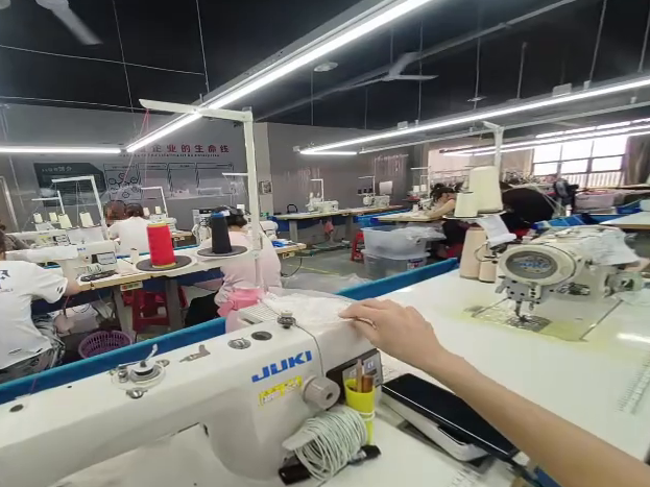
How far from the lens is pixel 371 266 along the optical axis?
4.091 meters

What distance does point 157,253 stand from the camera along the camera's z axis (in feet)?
1.779

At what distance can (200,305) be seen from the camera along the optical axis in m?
1.824

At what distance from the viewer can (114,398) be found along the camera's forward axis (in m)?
0.254

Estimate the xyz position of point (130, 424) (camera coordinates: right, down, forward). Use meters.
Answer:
(-0.172, 0.223, 0.258)

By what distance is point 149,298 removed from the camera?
98.26 inches

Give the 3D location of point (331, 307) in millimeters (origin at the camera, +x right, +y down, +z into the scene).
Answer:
(4, 126, 515)

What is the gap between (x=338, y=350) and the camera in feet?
1.524

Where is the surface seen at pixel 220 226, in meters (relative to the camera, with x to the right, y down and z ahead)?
(-0.208, -0.047, 0.633)

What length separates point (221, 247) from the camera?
648mm

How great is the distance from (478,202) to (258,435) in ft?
4.203

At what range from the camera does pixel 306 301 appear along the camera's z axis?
52.4cm

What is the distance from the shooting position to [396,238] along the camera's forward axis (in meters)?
3.775
